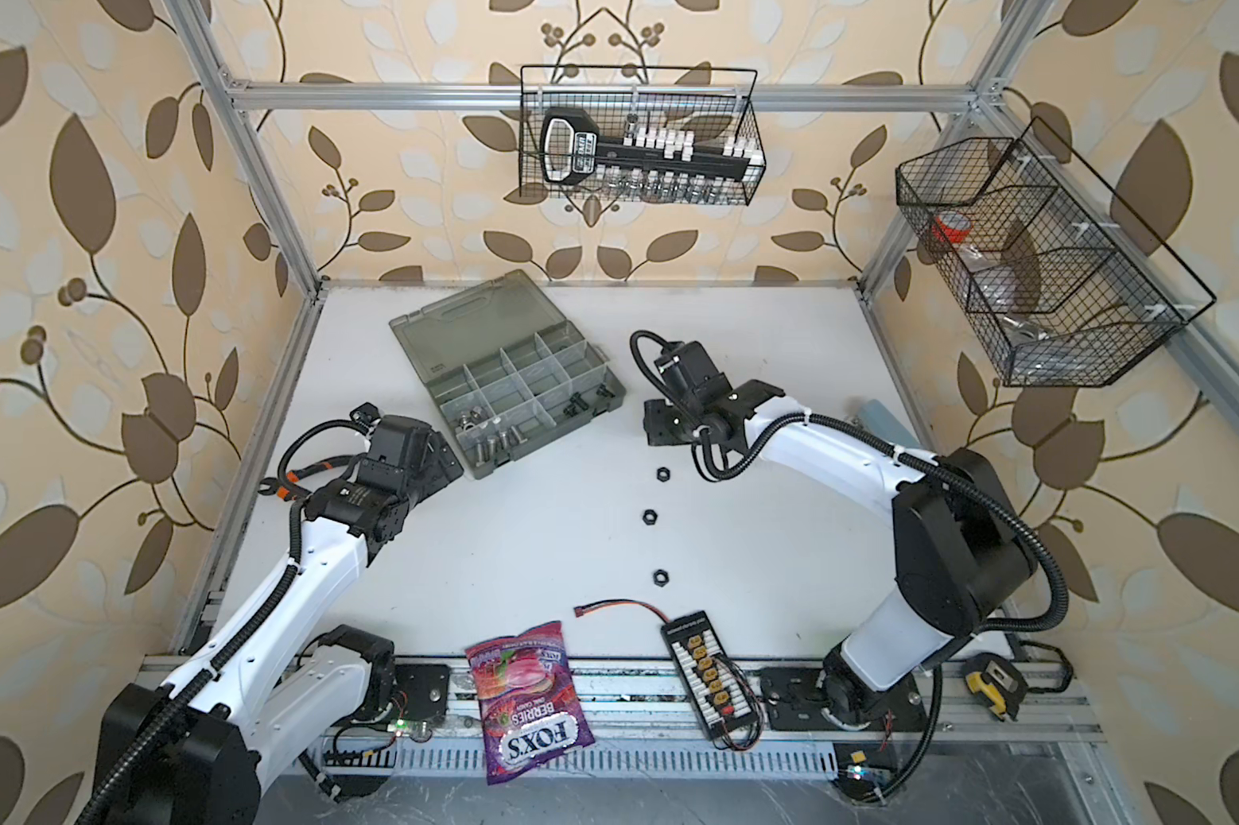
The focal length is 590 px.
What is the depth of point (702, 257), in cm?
121.1
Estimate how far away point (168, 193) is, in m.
0.830
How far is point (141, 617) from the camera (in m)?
0.778
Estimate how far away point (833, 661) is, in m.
0.667
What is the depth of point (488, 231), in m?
1.170
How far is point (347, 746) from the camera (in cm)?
74.4
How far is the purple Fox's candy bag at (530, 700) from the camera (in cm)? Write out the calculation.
Endpoints: (482, 712), (578, 687)
True size ≈ 12.2 cm
Size in the image = sqrt((578 - 482)^2 + (712 - 687)^2) = 99 px
Distance from the camera = focal length * true size / size in the image = 590 * 12.2 / 99 = 72.7 cm
